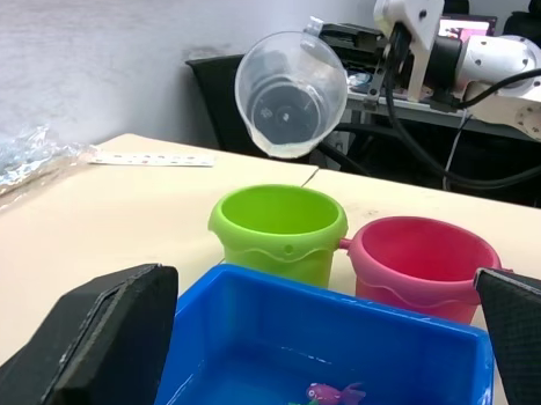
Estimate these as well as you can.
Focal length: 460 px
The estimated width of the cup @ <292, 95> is 3.8 in.
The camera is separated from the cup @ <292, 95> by 14.8 in.
